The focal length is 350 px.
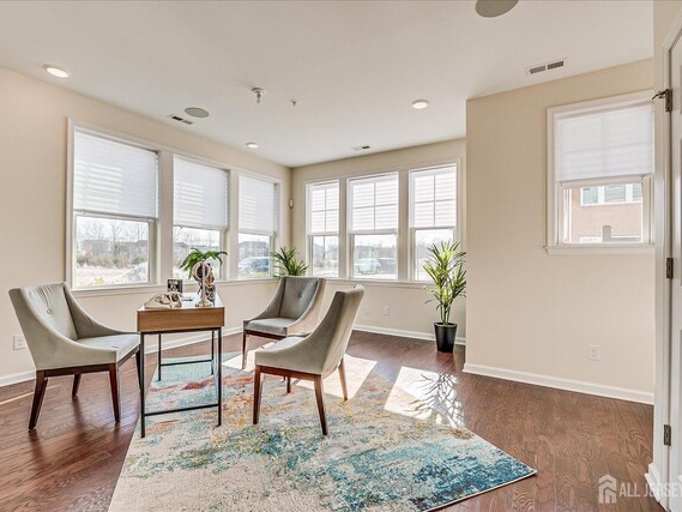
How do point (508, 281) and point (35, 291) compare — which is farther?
point (508, 281)

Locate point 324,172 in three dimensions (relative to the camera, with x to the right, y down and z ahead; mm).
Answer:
(-275, -1385, 5712)

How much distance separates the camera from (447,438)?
6.90 feet

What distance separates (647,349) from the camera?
267cm

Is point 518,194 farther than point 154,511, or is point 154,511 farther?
point 518,194

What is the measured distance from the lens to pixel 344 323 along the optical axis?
218 centimetres

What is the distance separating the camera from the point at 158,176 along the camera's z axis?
4.11 metres

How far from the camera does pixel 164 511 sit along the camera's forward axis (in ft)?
4.89

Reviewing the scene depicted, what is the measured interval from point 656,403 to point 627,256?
1501 millimetres

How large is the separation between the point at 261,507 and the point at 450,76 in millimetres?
3275

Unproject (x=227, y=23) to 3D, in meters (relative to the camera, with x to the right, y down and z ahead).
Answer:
(-0.76, -1.55, 2.31)

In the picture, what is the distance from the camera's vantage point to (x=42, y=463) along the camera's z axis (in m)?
1.84

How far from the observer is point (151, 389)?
9.42ft

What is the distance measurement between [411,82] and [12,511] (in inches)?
146

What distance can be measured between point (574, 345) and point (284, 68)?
3.37 metres

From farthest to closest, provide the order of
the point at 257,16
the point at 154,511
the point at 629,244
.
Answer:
the point at 629,244 → the point at 257,16 → the point at 154,511

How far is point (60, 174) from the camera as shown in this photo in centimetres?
328

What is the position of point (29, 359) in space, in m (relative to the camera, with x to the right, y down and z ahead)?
(-2.80, 0.93, 3.12)

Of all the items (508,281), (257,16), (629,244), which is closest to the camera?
(257,16)

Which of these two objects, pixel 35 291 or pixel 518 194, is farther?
pixel 518 194

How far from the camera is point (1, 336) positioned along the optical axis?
2.95 m

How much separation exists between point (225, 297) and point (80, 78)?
2891 mm

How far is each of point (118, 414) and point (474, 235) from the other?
10.6ft
